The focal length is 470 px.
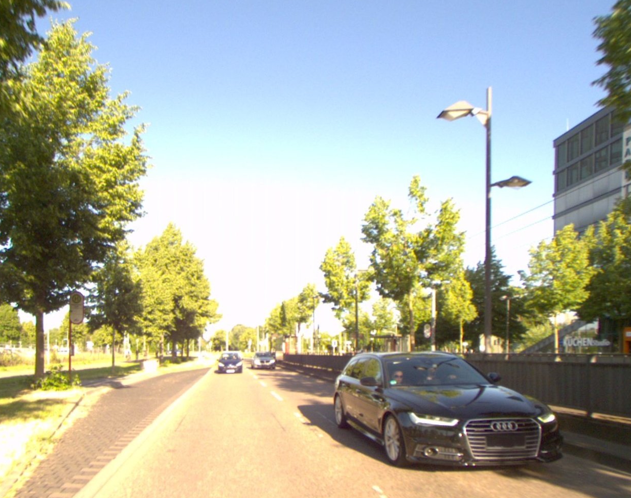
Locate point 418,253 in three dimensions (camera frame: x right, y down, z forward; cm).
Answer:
(311, 23, 1625)

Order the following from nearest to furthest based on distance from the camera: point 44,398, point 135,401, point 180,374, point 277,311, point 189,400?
point 44,398 < point 135,401 < point 189,400 < point 180,374 < point 277,311

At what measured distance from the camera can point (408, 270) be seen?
50.9ft

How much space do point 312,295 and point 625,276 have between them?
20365mm

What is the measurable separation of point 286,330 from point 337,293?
30058 mm

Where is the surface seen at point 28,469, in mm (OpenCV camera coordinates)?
(-3741, 2782, 5075)

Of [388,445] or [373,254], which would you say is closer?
[388,445]

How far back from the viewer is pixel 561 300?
90.1 feet

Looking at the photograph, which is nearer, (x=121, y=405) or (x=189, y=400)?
(x=121, y=405)

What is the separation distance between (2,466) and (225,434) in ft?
14.0

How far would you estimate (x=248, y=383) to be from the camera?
2070cm

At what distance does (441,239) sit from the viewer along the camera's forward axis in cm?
1487

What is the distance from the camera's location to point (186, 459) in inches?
251

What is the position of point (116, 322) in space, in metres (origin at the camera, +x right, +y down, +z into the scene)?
(-10.61, 3.61, 23.17)

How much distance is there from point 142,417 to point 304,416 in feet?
12.9

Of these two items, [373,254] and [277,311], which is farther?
[277,311]

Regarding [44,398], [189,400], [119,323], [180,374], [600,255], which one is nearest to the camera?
[44,398]

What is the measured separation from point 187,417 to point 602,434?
7.99 meters

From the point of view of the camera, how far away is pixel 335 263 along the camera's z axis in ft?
80.5

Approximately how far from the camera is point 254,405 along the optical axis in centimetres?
1274

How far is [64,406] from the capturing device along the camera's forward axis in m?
10.1

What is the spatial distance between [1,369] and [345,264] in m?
24.1

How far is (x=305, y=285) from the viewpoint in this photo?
35674 millimetres
